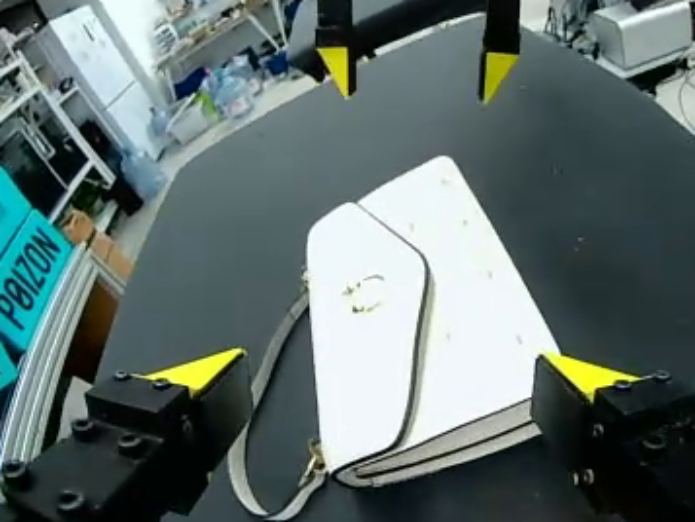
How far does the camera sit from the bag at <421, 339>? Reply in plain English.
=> The bag at <421, 339> is at a depth of 0.203 metres.
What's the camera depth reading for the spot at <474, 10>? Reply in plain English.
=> The distance between the lens and the spot at <474, 10> is 0.942 metres.
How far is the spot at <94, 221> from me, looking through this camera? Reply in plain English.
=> Judging by eye, the spot at <94, 221> is 3.351 metres from the camera.
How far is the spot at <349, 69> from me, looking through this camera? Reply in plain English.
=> Measured from the camera, the spot at <349, 69> is 0.245 metres away.
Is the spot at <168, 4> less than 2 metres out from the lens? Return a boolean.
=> false
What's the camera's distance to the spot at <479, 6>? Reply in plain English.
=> The spot at <479, 6> sits 0.932 metres from the camera.
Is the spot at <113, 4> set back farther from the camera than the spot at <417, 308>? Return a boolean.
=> true
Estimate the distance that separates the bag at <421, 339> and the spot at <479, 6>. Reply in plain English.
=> The vector from the bag at <421, 339> to the spot at <479, 6> has a length of 1.082 metres.
